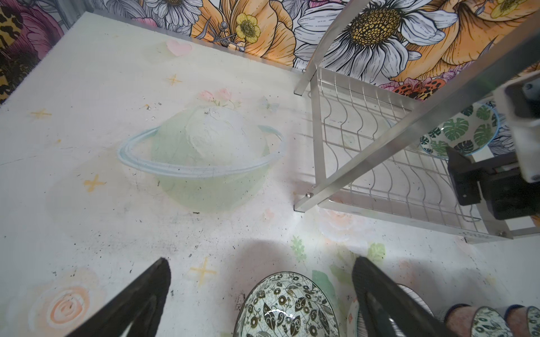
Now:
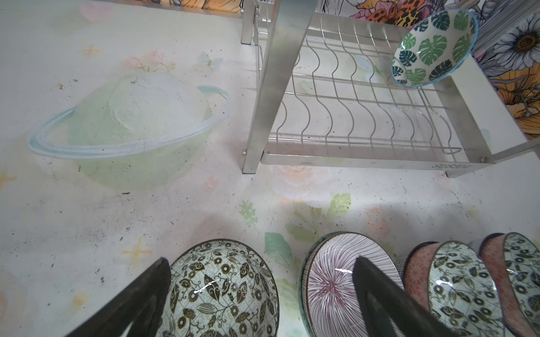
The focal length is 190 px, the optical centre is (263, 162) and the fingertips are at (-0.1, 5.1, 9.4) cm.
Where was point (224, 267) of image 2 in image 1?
[281, 298]
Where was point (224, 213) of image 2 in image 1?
[278, 245]
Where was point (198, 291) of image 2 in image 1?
[258, 318]
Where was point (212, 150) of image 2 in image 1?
[269, 185]
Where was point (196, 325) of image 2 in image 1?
out of view
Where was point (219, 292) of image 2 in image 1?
[275, 322]
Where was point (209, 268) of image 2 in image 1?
[269, 297]
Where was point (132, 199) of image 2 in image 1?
[200, 219]
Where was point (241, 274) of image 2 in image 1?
[295, 307]
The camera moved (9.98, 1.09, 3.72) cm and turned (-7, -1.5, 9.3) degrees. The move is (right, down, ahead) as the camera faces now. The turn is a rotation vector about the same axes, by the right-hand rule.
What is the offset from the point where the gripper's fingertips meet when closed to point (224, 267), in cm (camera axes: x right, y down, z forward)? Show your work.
Match in image 1: (281, 298)
Lens distortion: small
With the camera's turn undone = (281, 298) rotated by (7, 1.5, -9.3) degrees = (303, 261)
Disparity in x = 303 − 224 = 79 px
Pixels from centre = 303 − 263 = 40 px
Depth = (focal length × move right − pixels from centre × move ahead) ÷ disparity = (190 × 9.98 − 40 × 3.72) ÷ 79 = (1896.2 − 148.8) ÷ 79 = 1747.4 ÷ 79 = 22.1 cm
Right of the camera ≈ -4.5 cm
Down from the camera ≈ 11.4 cm
Offset = (right, down, depth) − fingertips = (-4.5, 11.4, 22.1) − (-0.1, 5.1, 9.4) = (-4.4, 6.3, 12.7) cm
Would the fingertips close on that exact spot? no
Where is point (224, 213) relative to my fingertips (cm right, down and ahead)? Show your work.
Match in image 1: (278, 245)
Lens distortion: small
With the camera's turn undone = (278, 245) rotated by (7, 1.5, -9.3) degrees = (293, 215)
Disparity in x = 293 − 224 = 69 px
Pixels from centre = 293 − 263 = 30 px
Depth = (focal length × move right − pixels from centre × move ahead) ÷ disparity = (190 × 9.98 − 30 × 3.72) ÷ 69 = (1896.2 − 111.6) ÷ 69 = 1784.6 ÷ 69 = 25.9 cm
Right of the camera ≈ -5.3 cm
Down from the camera ≈ 6.4 cm
Offset = (right, down, depth) − fingertips = (-5.3, 6.4, 25.9) − (-0.1, 5.1, 9.4) = (-5.2, 1.3, 16.5) cm
Would the fingertips close on that exact spot? no
